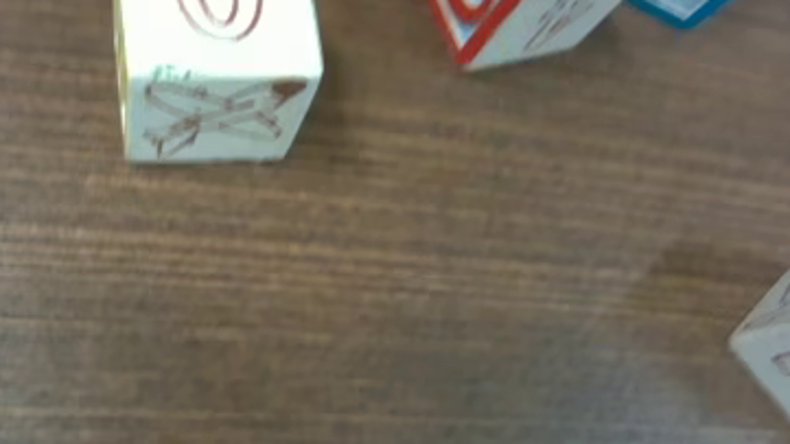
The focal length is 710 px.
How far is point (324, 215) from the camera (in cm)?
13.9
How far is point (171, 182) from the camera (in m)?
0.134
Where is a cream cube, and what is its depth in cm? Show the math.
Location: (217, 47)
Opposite edges: (117, 42), (318, 42)
Apparent size = 318 - 117 = 201 px
True size ~ 3.2 cm
Distance = focal length * true size / apparent size = 710 * 3.2 / 201 = 11.3 cm
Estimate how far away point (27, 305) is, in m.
0.122
